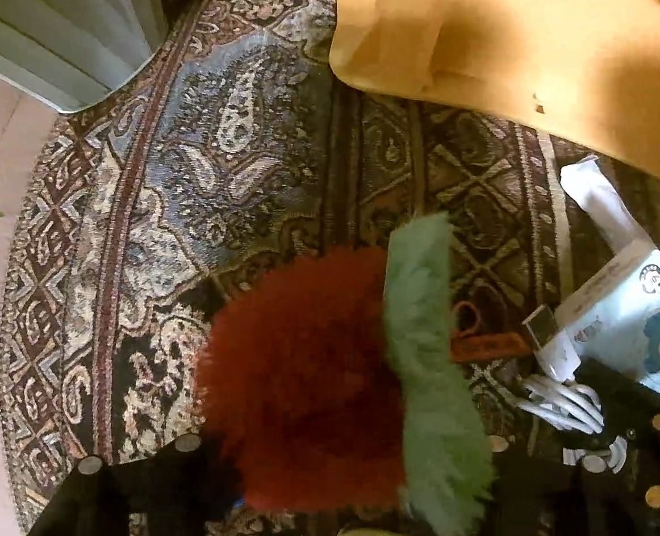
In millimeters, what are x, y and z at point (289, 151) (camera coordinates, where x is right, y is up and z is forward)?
(-18, 51, 146)

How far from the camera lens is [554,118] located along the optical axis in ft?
0.433

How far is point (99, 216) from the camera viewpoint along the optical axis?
145mm

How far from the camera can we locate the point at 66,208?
0.484 ft

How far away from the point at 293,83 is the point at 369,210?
0.254ft

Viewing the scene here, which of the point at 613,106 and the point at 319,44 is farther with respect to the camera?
the point at 319,44

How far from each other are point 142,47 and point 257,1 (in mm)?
77

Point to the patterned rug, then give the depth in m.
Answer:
(209,176), 0.146 m

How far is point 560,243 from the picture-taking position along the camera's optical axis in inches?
5.27

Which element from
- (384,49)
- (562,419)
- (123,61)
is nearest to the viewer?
(562,419)

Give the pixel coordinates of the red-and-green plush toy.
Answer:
[322, 386]

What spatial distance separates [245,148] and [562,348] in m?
0.153

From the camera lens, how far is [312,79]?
15.5cm

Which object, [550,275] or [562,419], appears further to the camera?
[550,275]

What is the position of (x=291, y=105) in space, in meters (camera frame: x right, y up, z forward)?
(-0.018, 0.076, 0.151)

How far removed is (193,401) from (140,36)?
0.196m

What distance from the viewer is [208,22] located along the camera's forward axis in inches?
6.70

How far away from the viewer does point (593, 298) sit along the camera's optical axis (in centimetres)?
10.4

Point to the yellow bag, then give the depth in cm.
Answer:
(561,34), 9.3 cm

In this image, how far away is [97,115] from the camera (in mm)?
160
